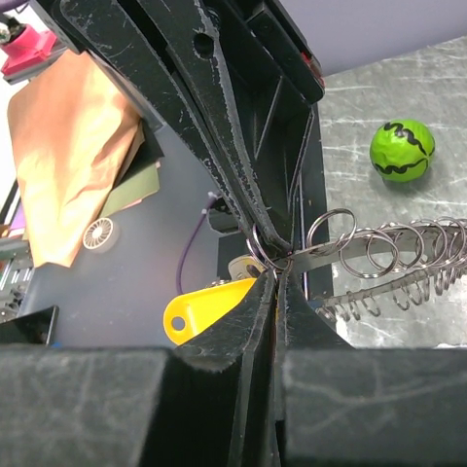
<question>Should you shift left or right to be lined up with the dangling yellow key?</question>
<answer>left</answer>
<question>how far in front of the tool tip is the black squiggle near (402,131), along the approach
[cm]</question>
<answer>31.8 cm</answer>
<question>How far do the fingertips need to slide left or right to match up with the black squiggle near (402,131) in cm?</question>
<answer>right 14.0 cm</answer>
